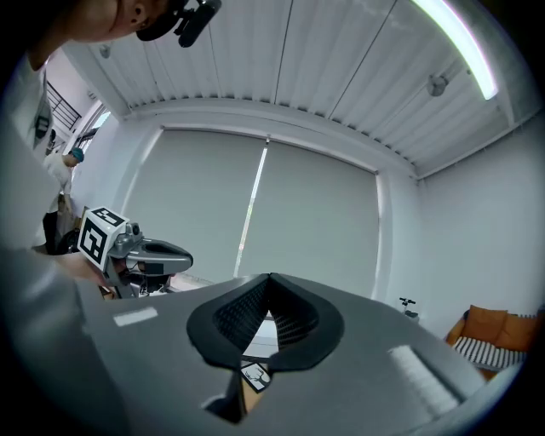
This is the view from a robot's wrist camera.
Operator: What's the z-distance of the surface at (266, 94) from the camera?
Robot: Around 124.1 cm.
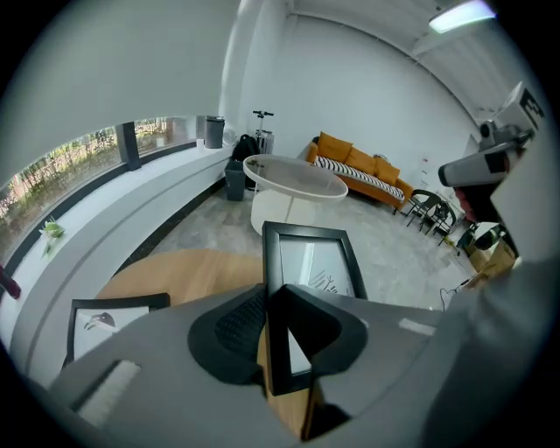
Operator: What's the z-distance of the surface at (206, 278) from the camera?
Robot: Around 18.0 cm.
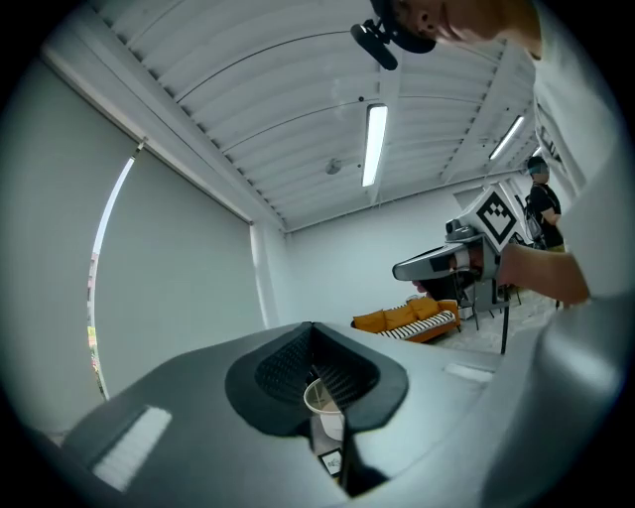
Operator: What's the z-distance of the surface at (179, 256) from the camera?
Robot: Around 94.5 cm.
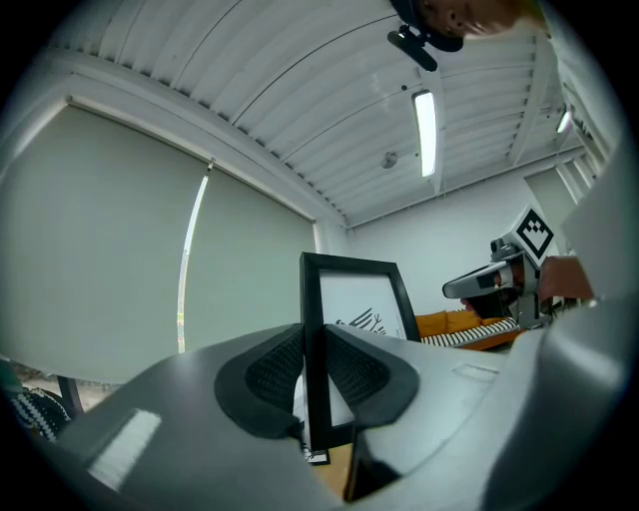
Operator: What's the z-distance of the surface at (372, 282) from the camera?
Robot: Around 14.6 cm.
